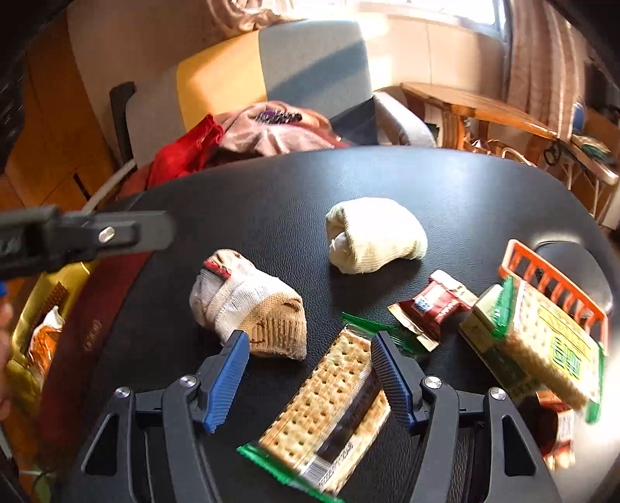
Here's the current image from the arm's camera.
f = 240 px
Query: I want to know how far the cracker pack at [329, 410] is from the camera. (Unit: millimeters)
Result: roughly 105 millimeters
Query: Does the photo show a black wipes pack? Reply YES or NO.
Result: NO
